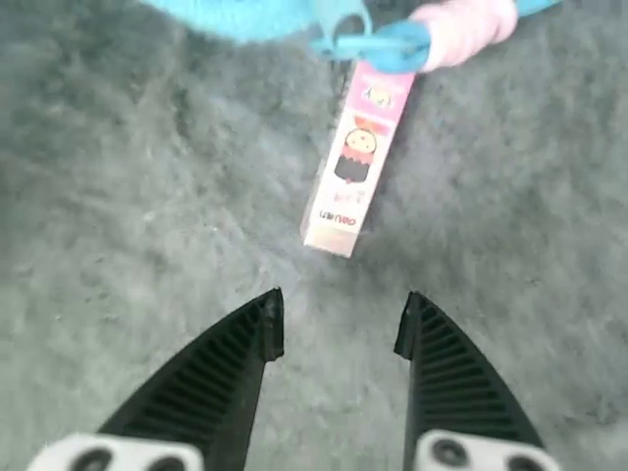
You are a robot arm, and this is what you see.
camera to the pink-and-white paper tag at (355, 158) distance pls
Use cm.
12.8
camera to the surface at (57, 132) distance pls
Use cm.
13.6
camera to the surface at (591, 340) distance pls
Use cm.
16.1
camera to the surface at (99, 243) distance pls
Use cm.
14.4
